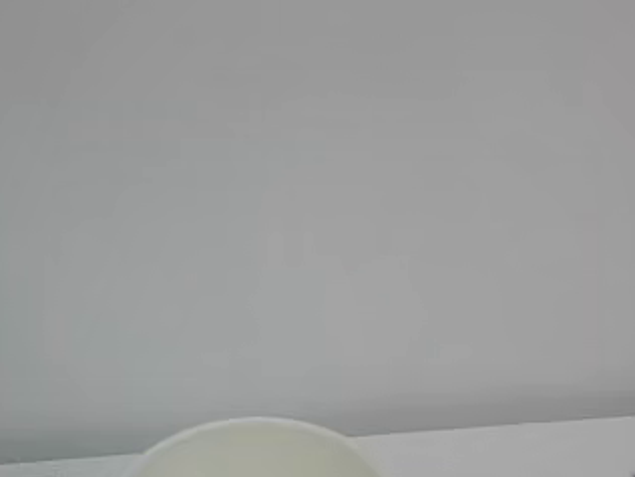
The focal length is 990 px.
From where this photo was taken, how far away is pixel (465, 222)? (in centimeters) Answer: That's 45.5 cm.
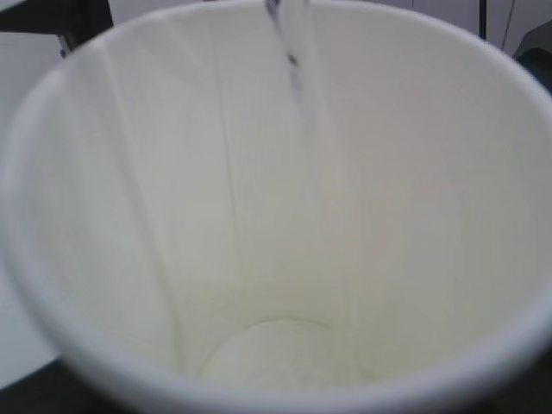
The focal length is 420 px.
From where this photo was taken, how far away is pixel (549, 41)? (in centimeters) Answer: That's 34.5 cm.
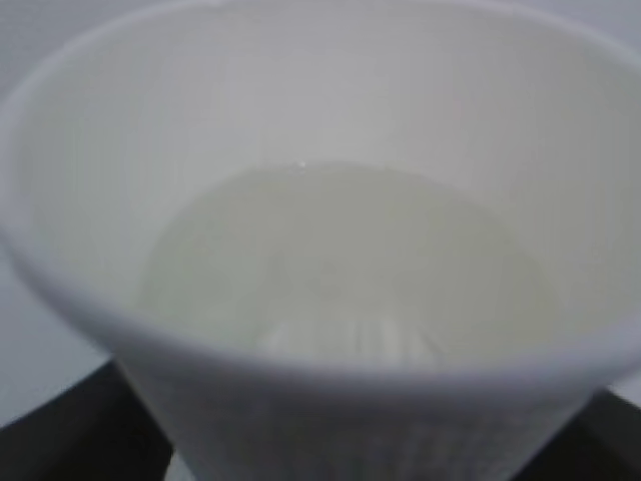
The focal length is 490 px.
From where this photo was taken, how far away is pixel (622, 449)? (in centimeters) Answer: That's 6.6 cm.
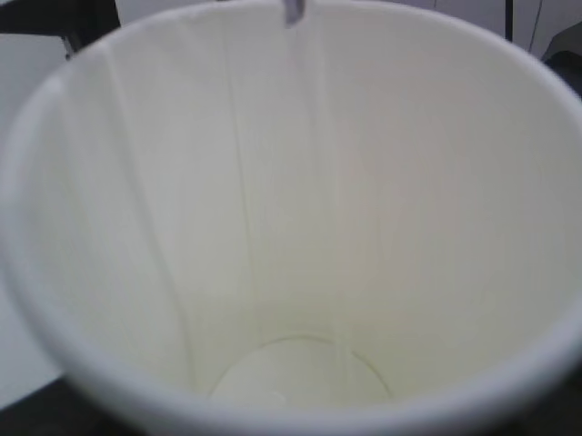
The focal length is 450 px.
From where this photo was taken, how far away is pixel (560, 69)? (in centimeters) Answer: That's 36.2 cm.
